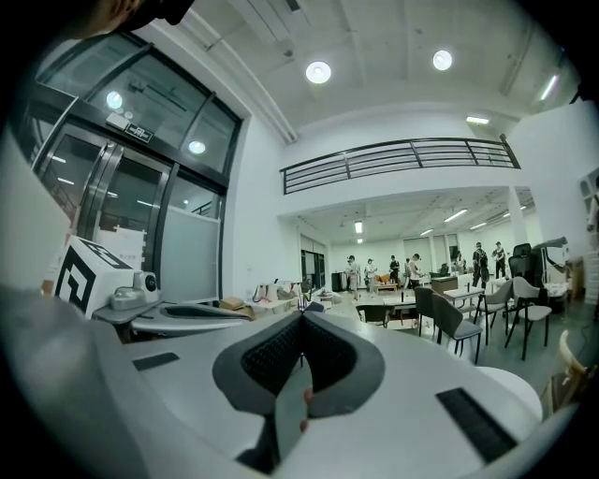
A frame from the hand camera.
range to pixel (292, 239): 3.91 meters
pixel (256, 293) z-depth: 1.98 meters
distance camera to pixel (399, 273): 5.43 meters
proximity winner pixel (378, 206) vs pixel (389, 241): pixel (378, 206)
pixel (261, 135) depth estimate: 2.86 meters
